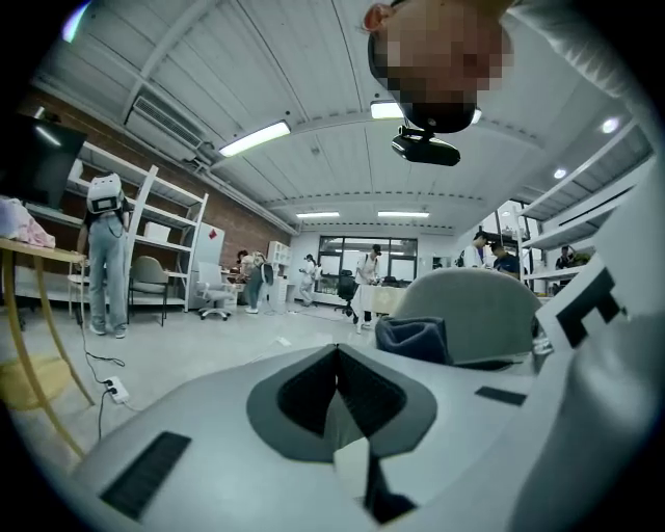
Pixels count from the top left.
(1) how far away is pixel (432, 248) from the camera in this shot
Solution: Maybe 473.7 cm.
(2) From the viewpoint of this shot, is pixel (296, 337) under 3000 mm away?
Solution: Yes
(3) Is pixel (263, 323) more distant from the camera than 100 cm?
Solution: Yes
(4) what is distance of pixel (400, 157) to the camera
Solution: 228.3 cm from the camera.
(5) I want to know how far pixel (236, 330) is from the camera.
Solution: About 185.6 cm from the camera.
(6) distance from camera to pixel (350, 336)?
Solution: Approximately 234.9 cm.
